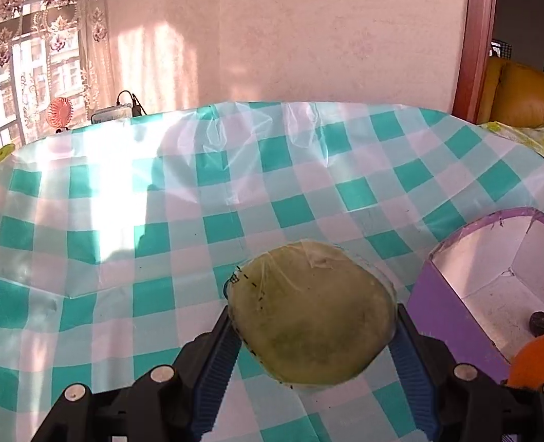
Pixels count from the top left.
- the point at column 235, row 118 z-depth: 20.1 in
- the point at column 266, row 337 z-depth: 3.8 in
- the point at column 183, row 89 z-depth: 37.1 in
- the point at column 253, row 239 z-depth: 18.4 in
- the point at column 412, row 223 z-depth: 18.9 in
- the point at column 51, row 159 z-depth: 17.2 in
